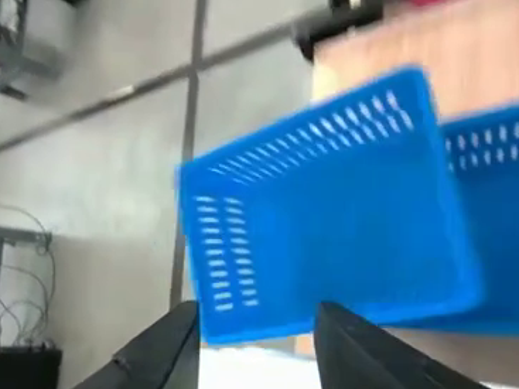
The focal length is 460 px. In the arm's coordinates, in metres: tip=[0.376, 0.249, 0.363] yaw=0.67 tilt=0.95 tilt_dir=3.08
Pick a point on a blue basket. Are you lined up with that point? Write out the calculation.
Blue basket: pixel (512, 170)
Spot straight below the gripper: (513, 335)
Gap right in the picture: about 0.011 m
Gap up in the picture: about 0.095 m
Picture right, in the arm's axes = (cos(yaw), sin(yaw)) = (cos(0.67), sin(0.67)) = (0.784, 0.621)
Picture up, in the arm's axes = (-sin(yaw), cos(yaw)) = (-0.621, 0.784)
Move = gap right * picture right + gap up * picture up = 0.011 * (0.784, 0.621) + 0.095 * (-0.621, 0.784) = (-0.050, 0.081) m
Goal = tip + move = (0.376, 0.249) + (-0.050, 0.081) = (0.326, 0.330) m
Length of the move = sqrt((-0.050)^2 + 0.081^2) = 0.095 m
Lined up (within 0.02 m)? 0.095 >= 0.02, so no
